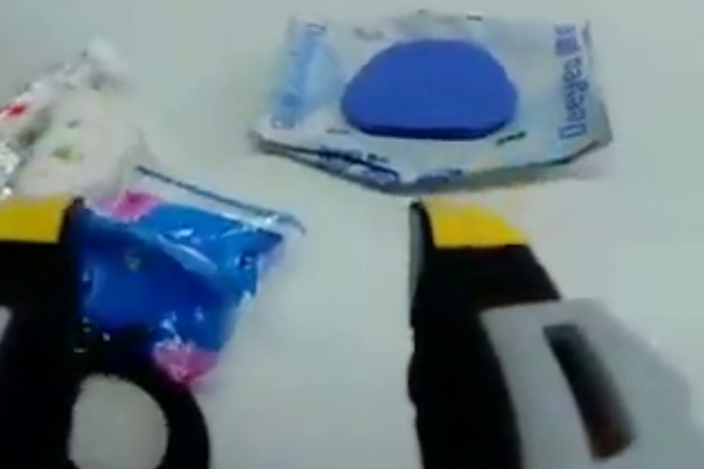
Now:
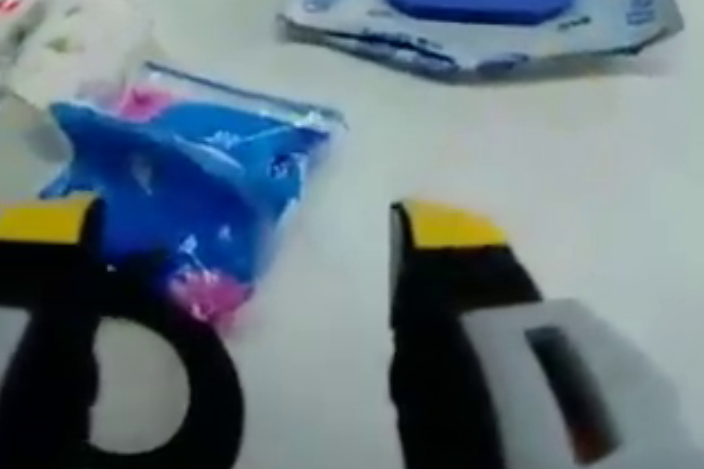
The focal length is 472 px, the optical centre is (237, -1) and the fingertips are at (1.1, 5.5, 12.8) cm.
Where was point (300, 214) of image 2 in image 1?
[257, 307]
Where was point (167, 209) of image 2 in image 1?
[150, 293]
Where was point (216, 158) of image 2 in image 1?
[193, 257]
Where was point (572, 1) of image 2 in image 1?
[513, 115]
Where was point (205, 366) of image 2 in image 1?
[178, 416]
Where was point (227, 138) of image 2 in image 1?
[202, 235]
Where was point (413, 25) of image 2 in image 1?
[366, 142]
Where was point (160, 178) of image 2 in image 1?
[146, 267]
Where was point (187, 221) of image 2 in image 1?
[167, 303]
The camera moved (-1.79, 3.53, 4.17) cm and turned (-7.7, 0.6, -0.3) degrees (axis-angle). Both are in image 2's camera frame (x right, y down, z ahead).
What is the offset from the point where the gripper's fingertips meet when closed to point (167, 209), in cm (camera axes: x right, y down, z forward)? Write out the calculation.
Match in image 1: (150, 293)
Lens distortion: too large to triangulate
Estimated depth ≈ 20.0 cm
Right of the camera ≈ -3.2 cm
Down from the camera ≈ 9.7 cm
From the fingertips = (right, down, depth) - fingertips = (-3.2, 9.7, 20.0) - (1.1, 5.5, 12.8) = (-4.3, 4.2, 7.2) cm
Between the fingers? no
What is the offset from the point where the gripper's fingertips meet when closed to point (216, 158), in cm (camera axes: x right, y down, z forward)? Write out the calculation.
Match in image 1: (193, 257)
Lens distortion: too large to triangulate
Estimated depth ≈ 19.0 cm
Right of the camera ≈ -0.9 cm
Down from the camera ≈ 6.6 cm
From the fingertips = (right, down, depth) - fingertips = (-0.9, 6.6, 19.0) - (1.1, 5.5, 12.8) = (-2.0, 1.1, 6.2) cm
Between the fingers? no
